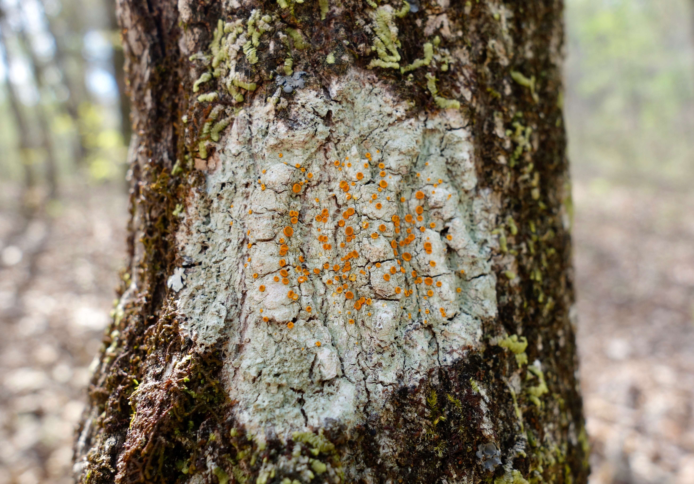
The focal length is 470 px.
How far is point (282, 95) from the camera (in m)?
0.129
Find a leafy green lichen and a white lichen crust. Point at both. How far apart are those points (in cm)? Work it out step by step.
Leafy green lichen: pixel (385, 41), depth ≈ 13.3 cm
White lichen crust: pixel (336, 254), depth ≈ 13.1 cm
Difference in the image plane ≈ 6.2 cm
Depth difference = 13.3 - 13.1 = 0.2 cm
Total distance = √(difference in the image plane² + depth difference²) = √(6.2² + 0.2²) = 6.2 cm
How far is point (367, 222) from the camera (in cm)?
13.1
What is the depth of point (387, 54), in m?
0.133
